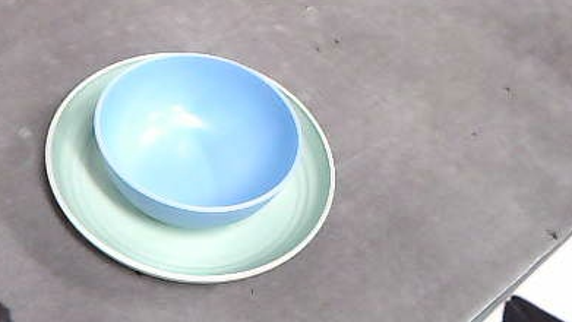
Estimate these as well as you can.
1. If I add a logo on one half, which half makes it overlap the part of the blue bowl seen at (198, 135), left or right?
left
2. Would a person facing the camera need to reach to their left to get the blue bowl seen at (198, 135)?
no
